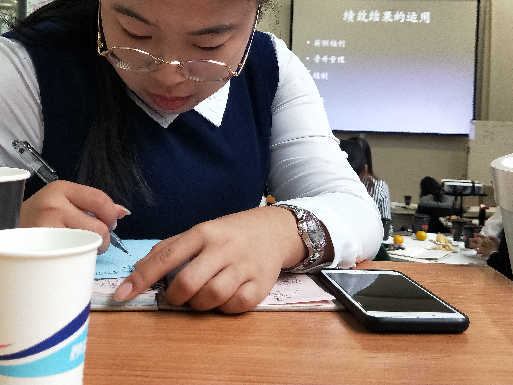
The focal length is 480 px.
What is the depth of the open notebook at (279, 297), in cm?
50.8
